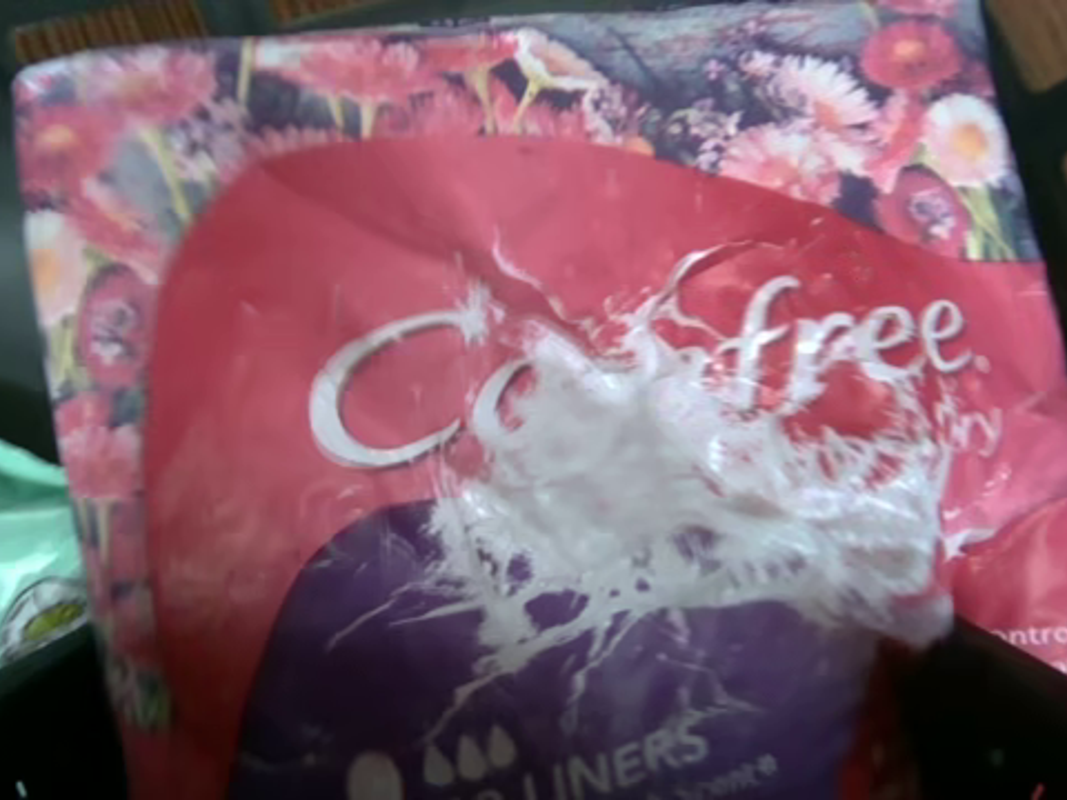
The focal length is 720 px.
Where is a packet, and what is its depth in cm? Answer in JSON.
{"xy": [565, 407], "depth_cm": 7.4}
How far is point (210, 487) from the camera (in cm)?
7.3
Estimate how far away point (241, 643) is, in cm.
7.3
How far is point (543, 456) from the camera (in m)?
0.073
